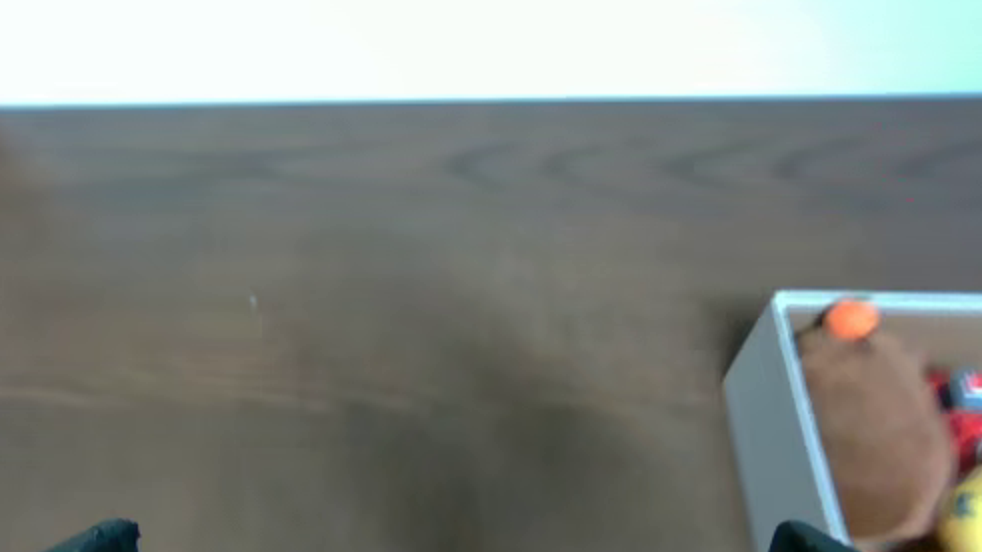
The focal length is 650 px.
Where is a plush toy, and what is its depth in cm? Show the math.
Pixel: (881, 423)
Opposite edges: (844, 300), (915, 536)
Span in the image = sqrt((915 - 844)^2 + (536 - 300)^2) = 246 px
Real span ≈ 12.4 cm
Depth = focal length * real span / span in the image = 650 * 12.4 / 246 = 32.8 cm
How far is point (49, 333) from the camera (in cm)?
50.1
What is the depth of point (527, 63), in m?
0.61
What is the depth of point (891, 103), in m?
0.61
